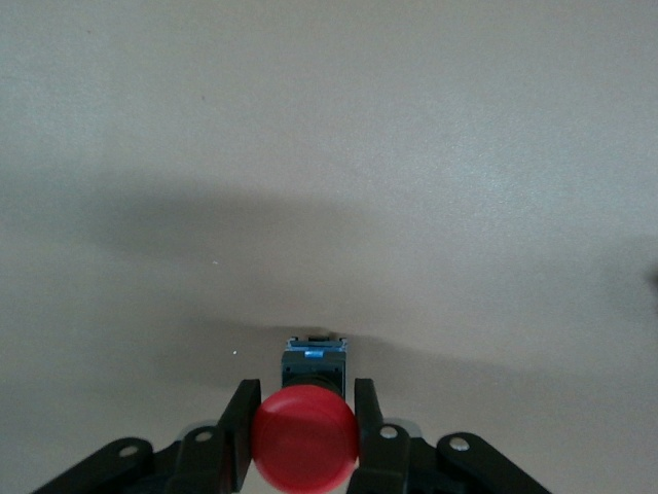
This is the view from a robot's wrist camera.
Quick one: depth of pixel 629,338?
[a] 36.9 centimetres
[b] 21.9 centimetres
[b]
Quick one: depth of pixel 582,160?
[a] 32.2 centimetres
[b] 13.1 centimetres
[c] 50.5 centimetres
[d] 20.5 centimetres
[d]
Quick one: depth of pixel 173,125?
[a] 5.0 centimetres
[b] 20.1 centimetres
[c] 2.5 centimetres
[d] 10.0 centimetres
[b]
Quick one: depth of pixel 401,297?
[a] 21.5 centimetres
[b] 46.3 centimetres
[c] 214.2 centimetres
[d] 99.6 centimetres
[a]
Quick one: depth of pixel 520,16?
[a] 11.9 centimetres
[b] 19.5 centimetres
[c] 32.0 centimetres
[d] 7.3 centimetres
[b]
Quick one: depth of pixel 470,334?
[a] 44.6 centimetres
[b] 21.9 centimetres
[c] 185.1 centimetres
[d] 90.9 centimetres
[b]
